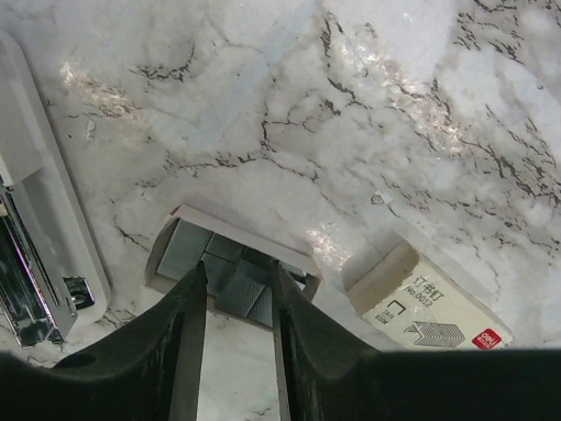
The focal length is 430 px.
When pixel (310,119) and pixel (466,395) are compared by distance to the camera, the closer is pixel (466,395).
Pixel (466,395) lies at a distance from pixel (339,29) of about 5 inches.
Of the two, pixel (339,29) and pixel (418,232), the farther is pixel (418,232).
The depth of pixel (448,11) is 5 inches.
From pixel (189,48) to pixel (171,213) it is 2 inches.
